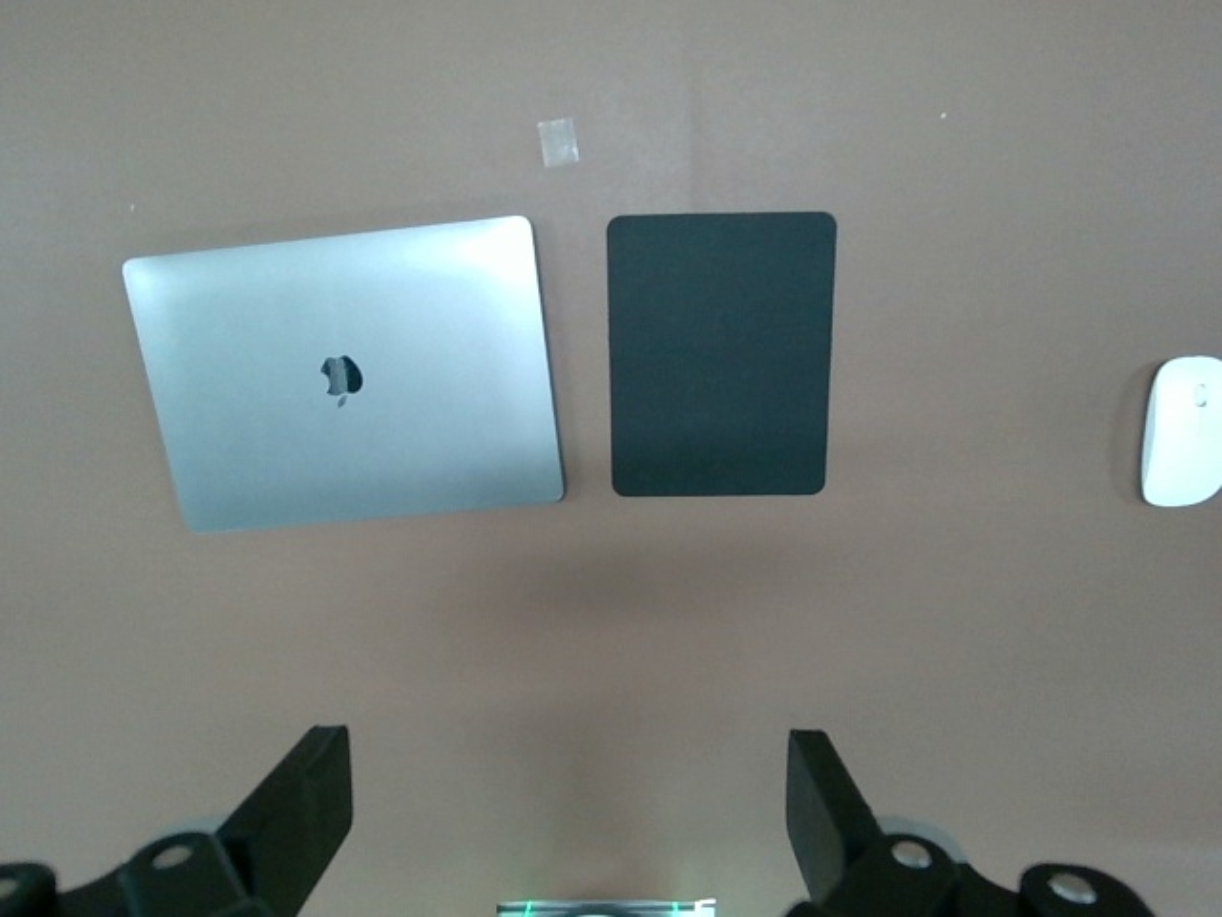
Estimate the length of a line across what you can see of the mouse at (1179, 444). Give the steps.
Actual span ≈ 11.4 cm
Edges: (1179, 358), (1179, 507)
Span in the image = 507 − 358 = 149 px
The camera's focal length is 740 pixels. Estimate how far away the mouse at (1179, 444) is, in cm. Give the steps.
Depth = focal length × actual span / span in the image = 740 × 11.4 / 149 = 56.6 cm
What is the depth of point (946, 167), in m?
0.511
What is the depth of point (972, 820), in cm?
63.5
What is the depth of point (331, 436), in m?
0.561
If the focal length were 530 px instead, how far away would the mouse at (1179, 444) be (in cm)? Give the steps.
Depth = focal length × actual span / span in the image = 530 × 11.4 / 149 = 40.6 cm
